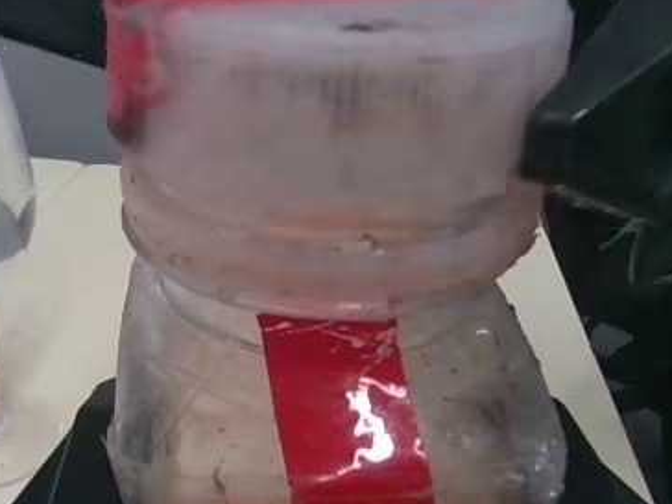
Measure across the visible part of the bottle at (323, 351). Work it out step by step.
Physical span ~ 3.8 cm
Edges: (120, 351), (530, 351)
Span in pixels = 530 - 120 = 410 px
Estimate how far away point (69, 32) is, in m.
0.099
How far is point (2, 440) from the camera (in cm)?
33.3
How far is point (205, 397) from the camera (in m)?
0.062
